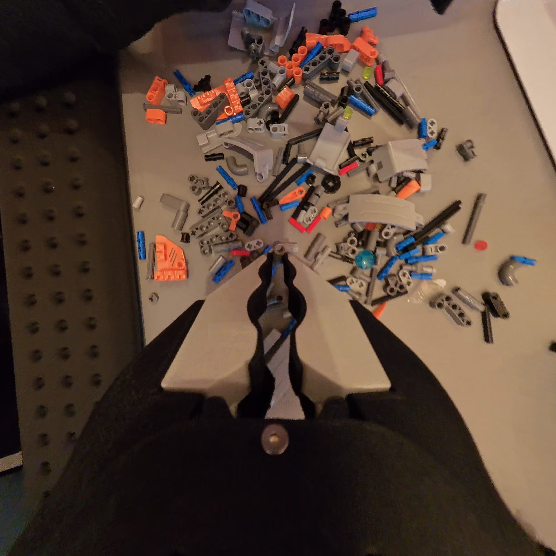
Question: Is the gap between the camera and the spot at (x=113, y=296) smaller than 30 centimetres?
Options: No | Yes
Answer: Yes

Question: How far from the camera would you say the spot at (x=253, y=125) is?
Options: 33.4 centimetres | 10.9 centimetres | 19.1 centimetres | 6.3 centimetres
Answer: 19.1 centimetres

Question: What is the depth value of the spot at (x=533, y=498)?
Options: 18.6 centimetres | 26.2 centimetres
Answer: 18.6 centimetres

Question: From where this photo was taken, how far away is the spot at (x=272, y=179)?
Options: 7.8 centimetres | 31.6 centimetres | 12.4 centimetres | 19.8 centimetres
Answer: 19.8 centimetres

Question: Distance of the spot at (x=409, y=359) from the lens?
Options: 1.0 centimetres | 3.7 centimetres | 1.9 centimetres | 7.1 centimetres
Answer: 7.1 centimetres

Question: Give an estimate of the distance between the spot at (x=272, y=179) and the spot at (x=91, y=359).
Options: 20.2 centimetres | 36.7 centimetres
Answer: 20.2 centimetres

